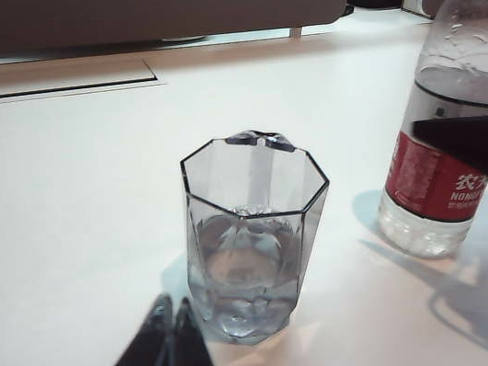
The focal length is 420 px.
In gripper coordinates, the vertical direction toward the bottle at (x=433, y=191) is down.
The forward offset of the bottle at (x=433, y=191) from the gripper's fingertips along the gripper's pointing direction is 0.170 meters.
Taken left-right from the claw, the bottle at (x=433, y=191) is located 0.155 meters right.
